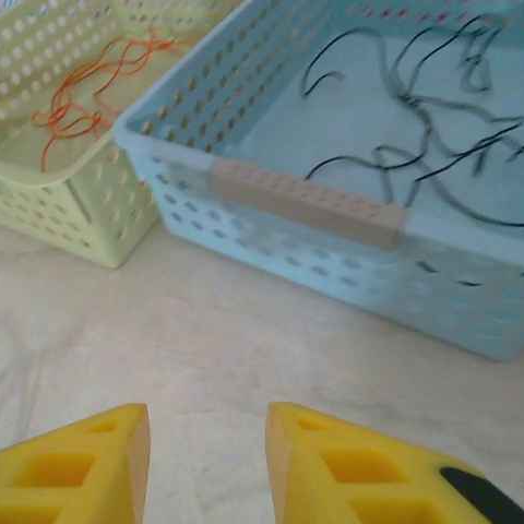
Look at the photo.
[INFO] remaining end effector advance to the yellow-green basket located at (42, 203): 16 cm
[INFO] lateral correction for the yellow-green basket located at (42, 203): left: 9 cm
